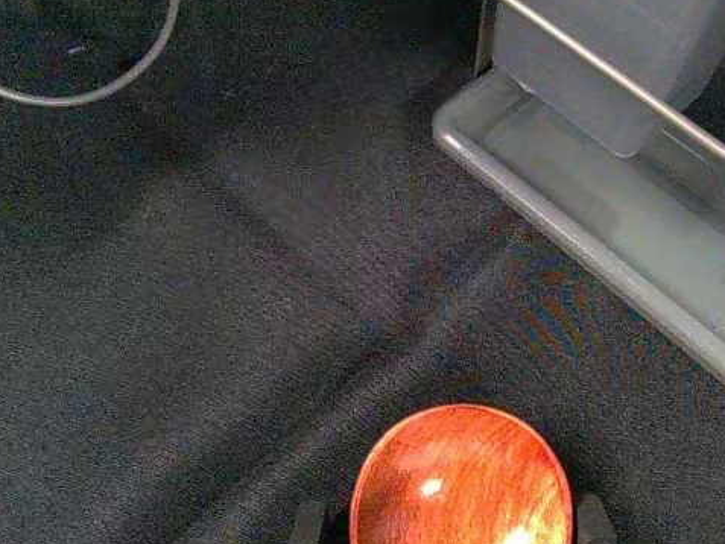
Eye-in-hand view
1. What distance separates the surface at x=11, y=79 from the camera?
26.4 cm or so.
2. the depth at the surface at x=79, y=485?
About 19.3 cm.
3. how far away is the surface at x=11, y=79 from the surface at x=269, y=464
Roughly 19.7 cm in a straight line.
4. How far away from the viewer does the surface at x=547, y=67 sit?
17.8 cm from the camera.
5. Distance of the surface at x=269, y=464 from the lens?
About 19.2 cm from the camera.
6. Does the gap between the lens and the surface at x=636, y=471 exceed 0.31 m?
no
